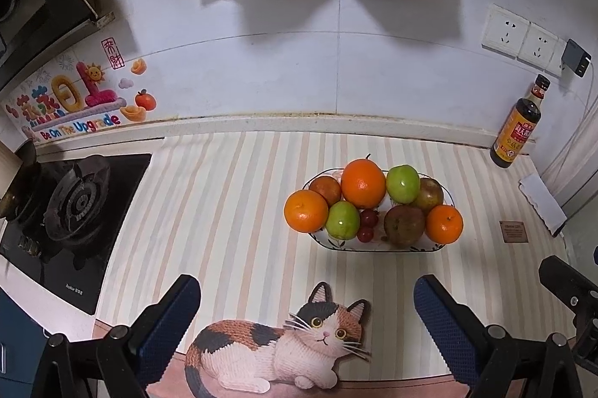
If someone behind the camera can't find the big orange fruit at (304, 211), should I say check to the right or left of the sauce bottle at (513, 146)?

Left.

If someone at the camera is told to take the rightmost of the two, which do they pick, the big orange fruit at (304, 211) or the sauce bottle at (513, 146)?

The sauce bottle.

